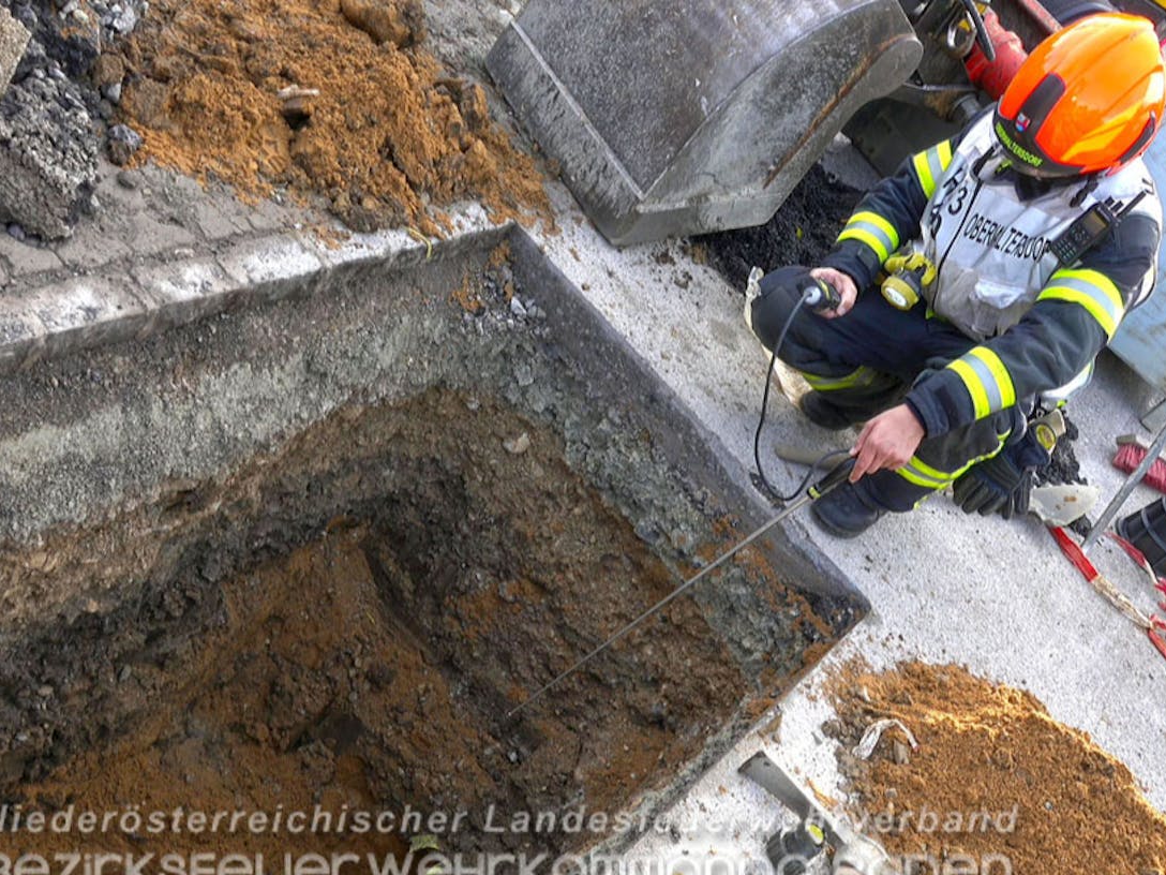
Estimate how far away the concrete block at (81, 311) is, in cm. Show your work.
Endpoints: (40, 325), (142, 299)
Actual size ~ 26.1 cm
Size in the image = sqrt((142 - 40)**2 + (325 - 299)**2) = 105 px
Focal length ~ 1110 px
Distance = focal length * actual size / size in the image = 1110 * 26.1 / 105 = 275.9 cm
